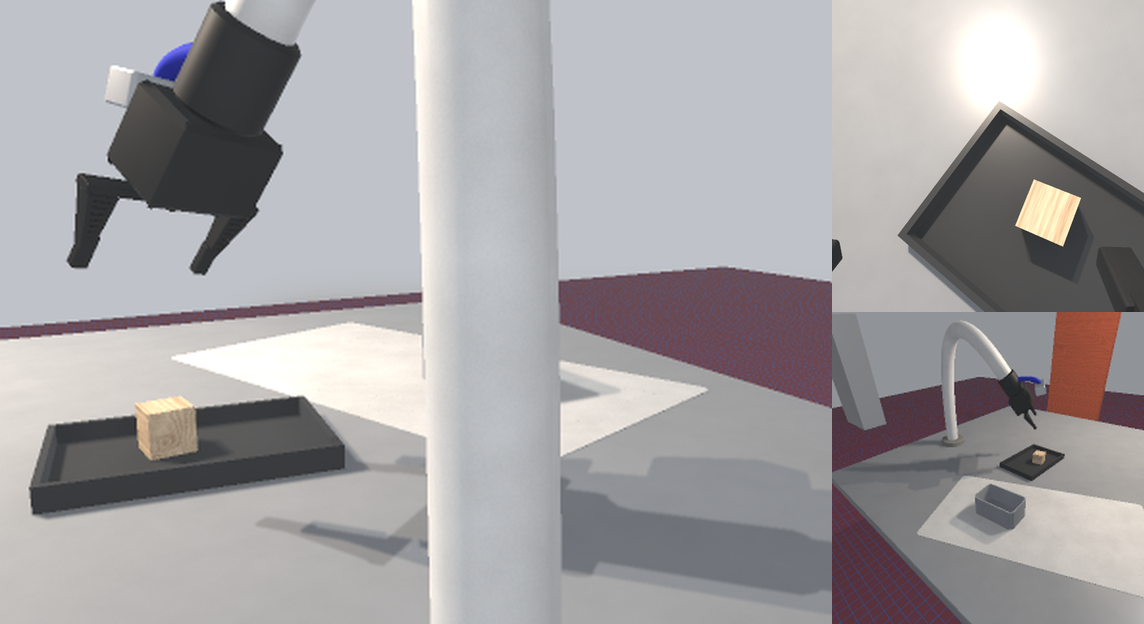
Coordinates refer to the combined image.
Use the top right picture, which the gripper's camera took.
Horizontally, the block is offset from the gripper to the right.
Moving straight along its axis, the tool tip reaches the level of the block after 8.8 cm.
